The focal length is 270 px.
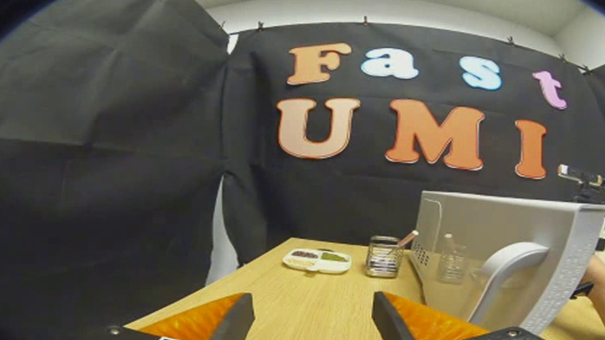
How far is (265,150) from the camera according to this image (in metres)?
1.077

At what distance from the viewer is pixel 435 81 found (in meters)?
0.909

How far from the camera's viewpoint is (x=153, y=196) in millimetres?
720

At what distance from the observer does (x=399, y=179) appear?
35.34 inches

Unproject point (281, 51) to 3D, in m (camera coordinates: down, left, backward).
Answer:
(-0.665, 0.106, -1.165)

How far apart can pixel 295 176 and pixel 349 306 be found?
686 mm

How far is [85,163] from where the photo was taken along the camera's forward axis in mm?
503

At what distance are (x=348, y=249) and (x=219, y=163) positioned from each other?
65.6 cm

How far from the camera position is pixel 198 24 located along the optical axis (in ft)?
3.267

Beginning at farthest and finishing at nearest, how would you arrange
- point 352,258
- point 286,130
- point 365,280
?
point 286,130 > point 352,258 > point 365,280

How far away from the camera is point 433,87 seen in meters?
0.904

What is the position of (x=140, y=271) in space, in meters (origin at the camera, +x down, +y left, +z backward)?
(0.348, 0.516, -0.649)

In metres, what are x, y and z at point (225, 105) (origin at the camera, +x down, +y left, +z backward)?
(-0.341, 0.350, -1.132)

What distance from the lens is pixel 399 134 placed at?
2.954ft

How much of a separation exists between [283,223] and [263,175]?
24.2 cm

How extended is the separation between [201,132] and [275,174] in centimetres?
35.8

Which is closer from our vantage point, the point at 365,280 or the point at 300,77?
the point at 365,280

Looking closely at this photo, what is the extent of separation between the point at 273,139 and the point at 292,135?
0.089 meters

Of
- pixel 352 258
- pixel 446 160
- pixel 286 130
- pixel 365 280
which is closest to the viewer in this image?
pixel 365 280

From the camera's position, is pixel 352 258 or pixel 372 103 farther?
pixel 372 103

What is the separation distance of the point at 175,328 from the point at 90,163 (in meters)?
0.667

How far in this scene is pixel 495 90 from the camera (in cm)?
80.7

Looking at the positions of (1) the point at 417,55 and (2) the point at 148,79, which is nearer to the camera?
(2) the point at 148,79
